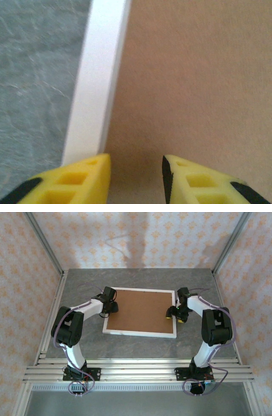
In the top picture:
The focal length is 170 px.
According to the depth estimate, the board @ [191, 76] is 0.128 metres from the camera.
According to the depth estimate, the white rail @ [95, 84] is 0.097 metres from the camera.
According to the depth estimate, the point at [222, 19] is 0.130 metres from the camera.
